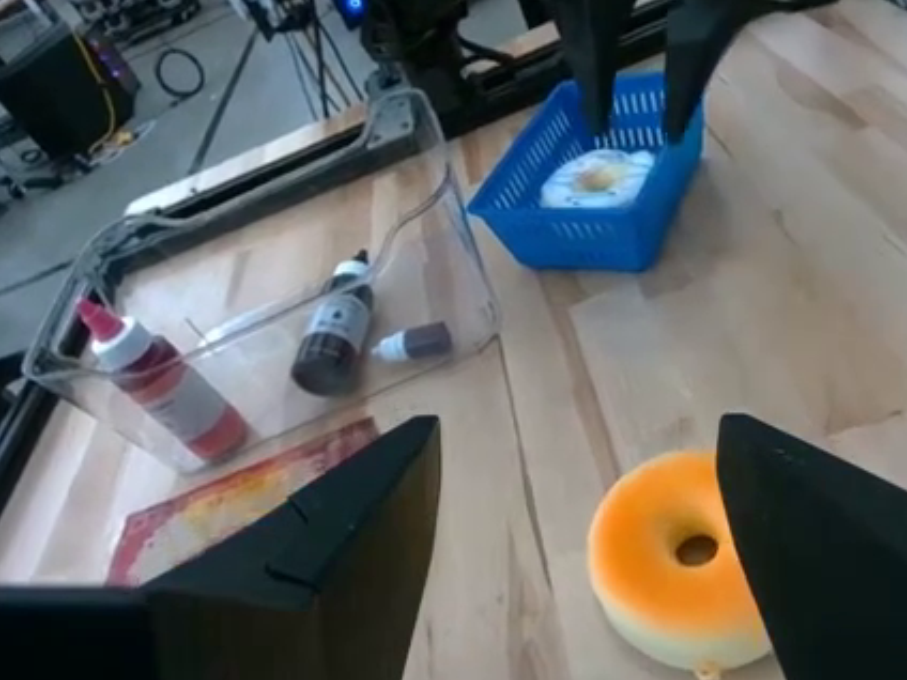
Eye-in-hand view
> Could you estimate how far the pink-tipped bottle at 163,385 is from the camera?
372 mm
> Determine whether the blue basket at 559,238 or the donut at 668,578 is closer to the camera.
the donut
> Let me know the length of the pink-tipped bottle at 163,385.
118 mm
